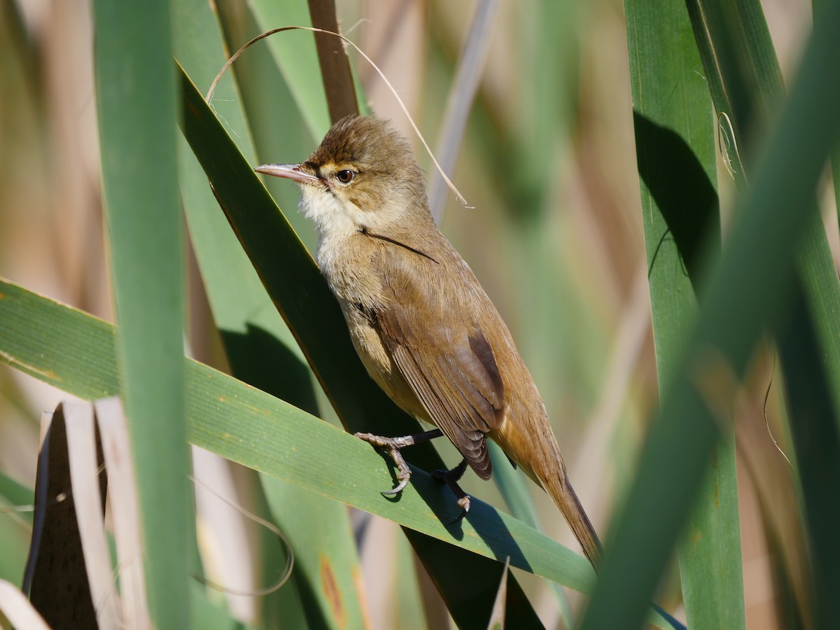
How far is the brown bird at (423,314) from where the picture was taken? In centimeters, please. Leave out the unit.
26.9

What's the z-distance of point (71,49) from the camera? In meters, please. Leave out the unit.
0.300

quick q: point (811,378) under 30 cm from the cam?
yes

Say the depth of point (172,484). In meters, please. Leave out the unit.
0.158

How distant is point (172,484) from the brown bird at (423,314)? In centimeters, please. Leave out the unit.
11.9

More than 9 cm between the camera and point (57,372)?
yes

